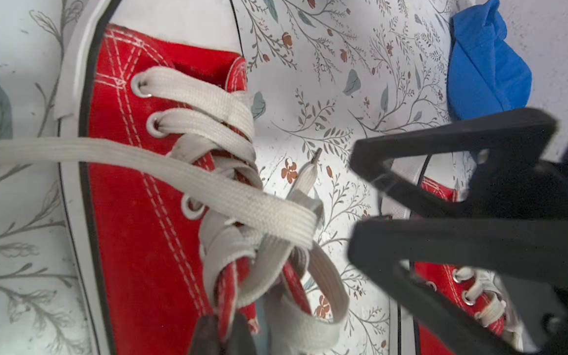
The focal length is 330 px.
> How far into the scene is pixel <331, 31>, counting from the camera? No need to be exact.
27 centimetres.
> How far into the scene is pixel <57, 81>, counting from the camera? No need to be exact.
12 centimetres.
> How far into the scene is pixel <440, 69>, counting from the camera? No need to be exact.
44 centimetres.
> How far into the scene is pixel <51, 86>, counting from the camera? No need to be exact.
12 centimetres.
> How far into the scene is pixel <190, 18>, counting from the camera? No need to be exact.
16 centimetres.
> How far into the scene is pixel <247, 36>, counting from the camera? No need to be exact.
20 centimetres.
